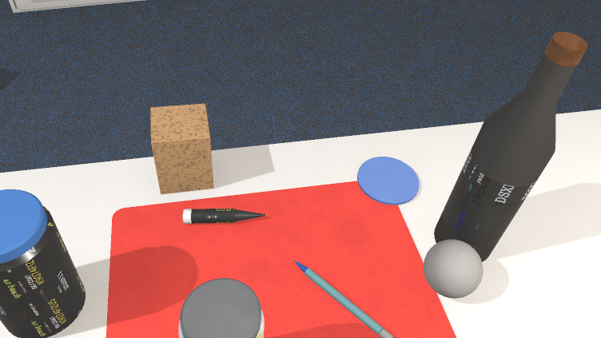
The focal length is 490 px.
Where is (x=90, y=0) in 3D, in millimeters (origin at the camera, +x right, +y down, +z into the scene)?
(-878, -707, 2087)

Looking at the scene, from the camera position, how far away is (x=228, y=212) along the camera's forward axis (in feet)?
2.023

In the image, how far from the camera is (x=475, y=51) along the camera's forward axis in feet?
6.985

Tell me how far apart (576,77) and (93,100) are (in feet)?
6.307

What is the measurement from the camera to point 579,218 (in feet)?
2.234

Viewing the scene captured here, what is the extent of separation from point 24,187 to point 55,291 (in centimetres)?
22.7

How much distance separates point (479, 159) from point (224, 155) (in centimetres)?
35.6

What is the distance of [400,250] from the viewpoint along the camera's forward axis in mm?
619

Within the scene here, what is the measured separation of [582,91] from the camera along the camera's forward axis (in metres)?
1.989

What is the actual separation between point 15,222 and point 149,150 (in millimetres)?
1166

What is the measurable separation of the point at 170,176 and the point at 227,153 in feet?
0.349

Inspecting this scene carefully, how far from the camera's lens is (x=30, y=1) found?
200.9 cm

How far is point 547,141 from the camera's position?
47.3 cm

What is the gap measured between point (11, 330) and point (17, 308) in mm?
56

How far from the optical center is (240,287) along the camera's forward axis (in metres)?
0.407

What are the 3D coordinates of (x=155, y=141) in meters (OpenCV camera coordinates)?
(-0.170, -0.032, 0.584)

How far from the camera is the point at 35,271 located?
1.444 ft

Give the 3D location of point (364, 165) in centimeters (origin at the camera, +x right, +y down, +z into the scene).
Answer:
(9.2, -0.5, 71.0)
